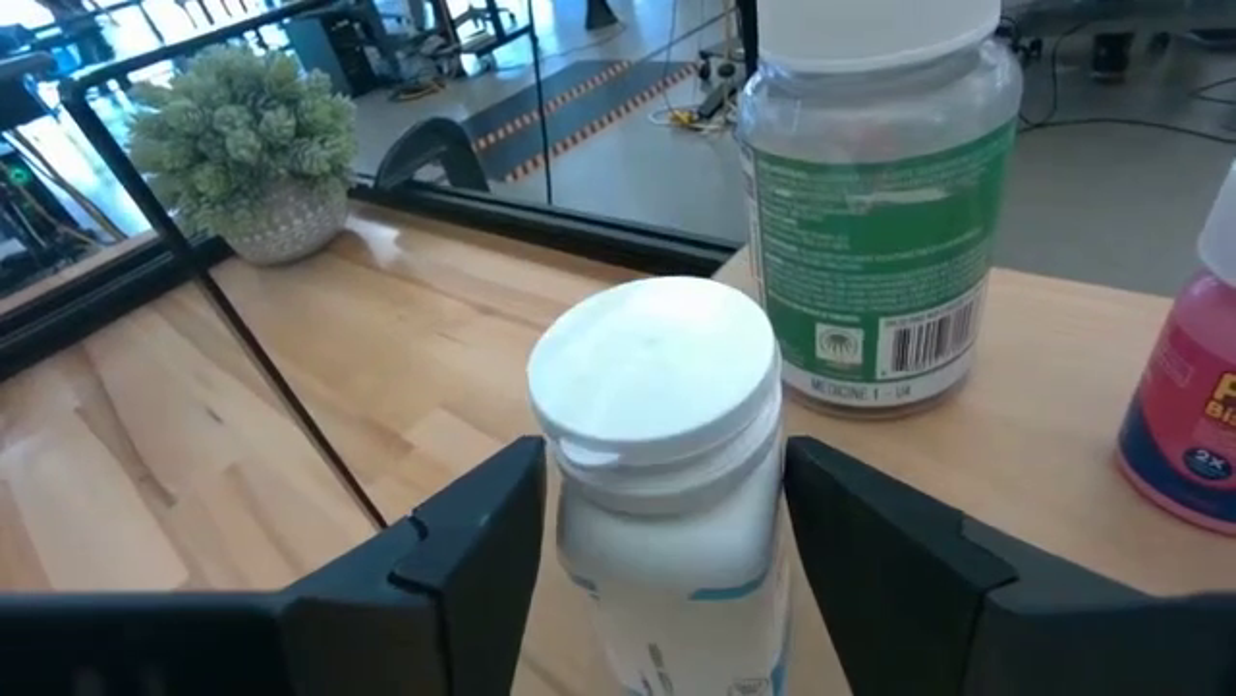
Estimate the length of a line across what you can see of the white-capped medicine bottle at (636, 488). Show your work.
Actual span ≈ 3.5 cm
Edge pixels: (559, 492), (781, 483)
Span in the image = √((781 − 559)² + (492 − 483)²) = 222 px
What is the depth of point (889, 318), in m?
0.156
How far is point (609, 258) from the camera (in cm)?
36.9
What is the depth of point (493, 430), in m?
0.282
